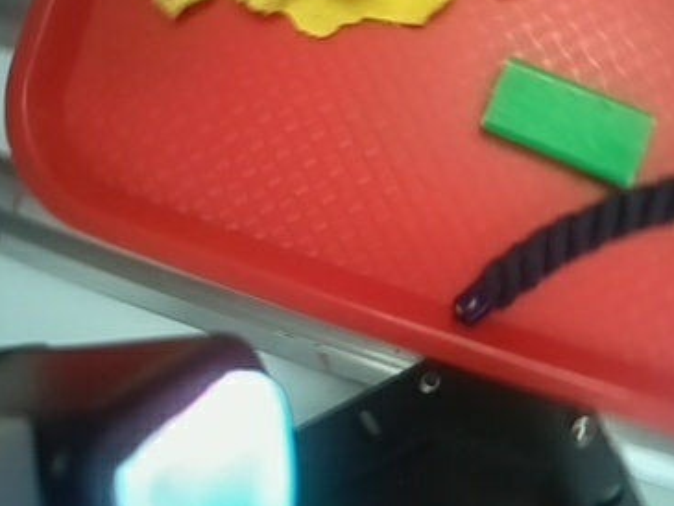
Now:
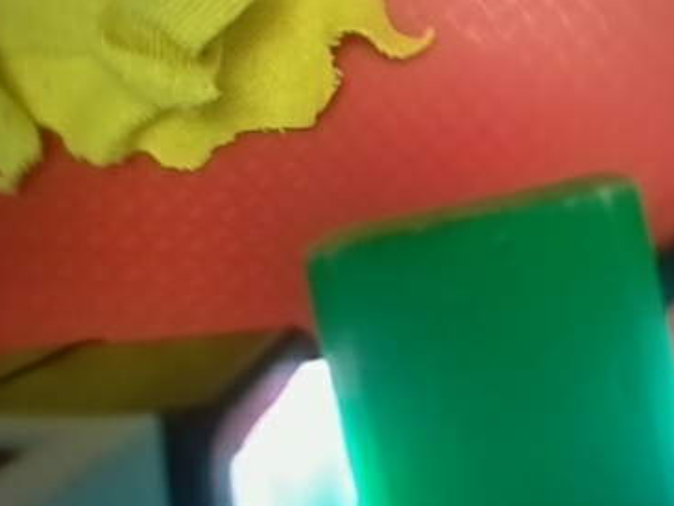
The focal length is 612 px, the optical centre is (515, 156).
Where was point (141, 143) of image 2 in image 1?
[288, 6]
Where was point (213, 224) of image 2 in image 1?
[318, 85]
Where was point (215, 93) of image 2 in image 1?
out of view
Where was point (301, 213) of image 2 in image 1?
[389, 92]
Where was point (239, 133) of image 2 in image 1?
[364, 18]
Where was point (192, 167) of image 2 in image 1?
[320, 35]
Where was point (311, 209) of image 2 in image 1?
[397, 91]
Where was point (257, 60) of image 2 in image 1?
out of view
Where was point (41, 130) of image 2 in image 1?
out of view
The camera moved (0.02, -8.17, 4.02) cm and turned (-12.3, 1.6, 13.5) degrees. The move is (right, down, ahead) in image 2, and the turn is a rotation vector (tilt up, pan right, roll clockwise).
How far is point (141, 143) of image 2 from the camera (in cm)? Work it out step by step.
In image 1: (288, 6)
Lens distortion: too large to triangulate
Estimated depth: about 18.3 cm
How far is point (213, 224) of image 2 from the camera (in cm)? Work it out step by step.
In image 1: (318, 85)
Lens distortion: small
Corrected for the turn = (318, 85) rotated by (12.3, -1.6, -13.5) degrees = (263, 0)
Shift in y = 0 - 224 = -224 px
Pixels from centre = 0 - 156 = -156 px
Depth = (focal length * move down - pixels from centre * move ahead) / shift = (612 * (-8.17) - (-156) * 4.02) / (-224) = (-5000.04 - (-627.12)) / (-224) = -4372.92 / (-224) = 19.5 cm
